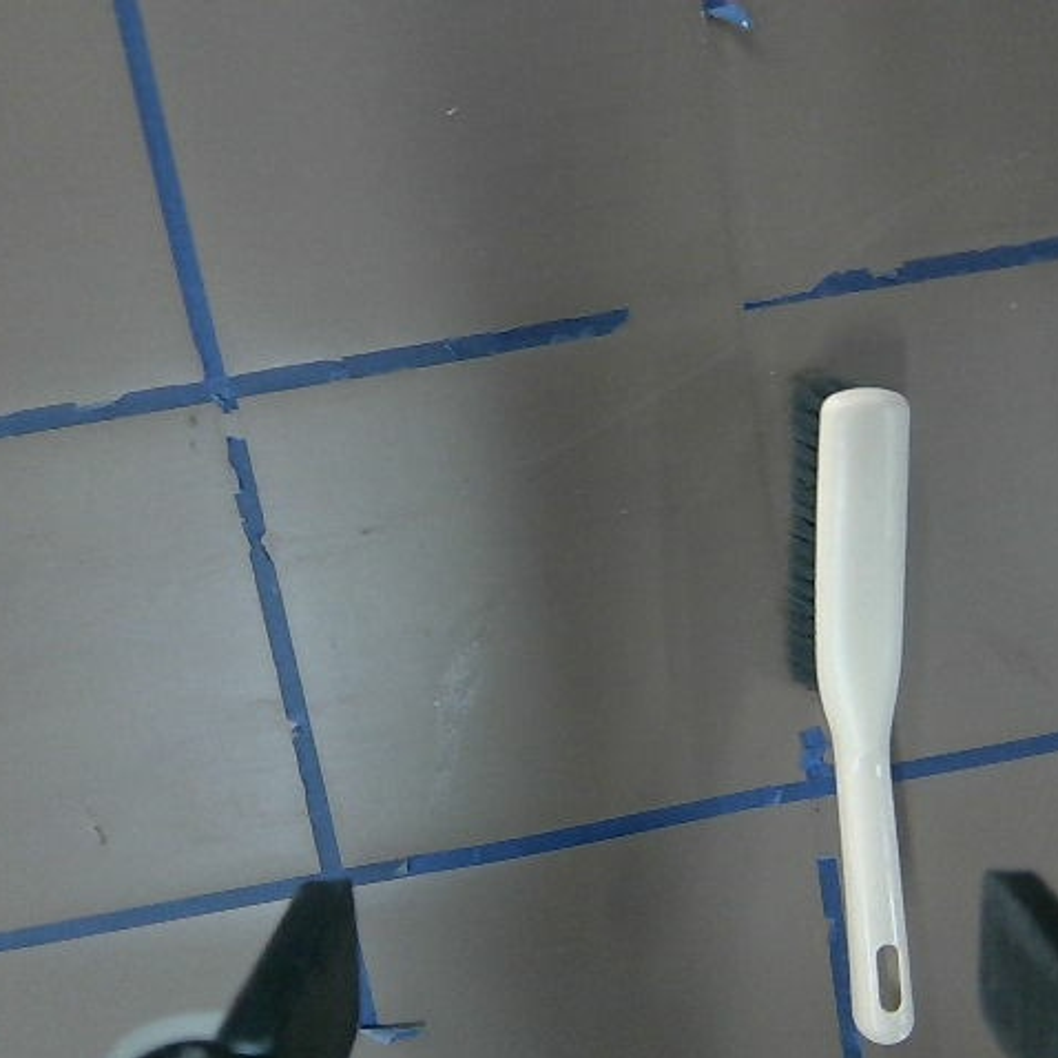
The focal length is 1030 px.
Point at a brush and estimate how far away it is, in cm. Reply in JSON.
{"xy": [848, 430], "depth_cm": 42.5}
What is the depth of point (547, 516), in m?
0.47
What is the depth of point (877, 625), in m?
0.45
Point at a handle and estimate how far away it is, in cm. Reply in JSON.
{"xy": [882, 1005], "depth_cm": 43.1}
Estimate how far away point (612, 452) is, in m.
0.47
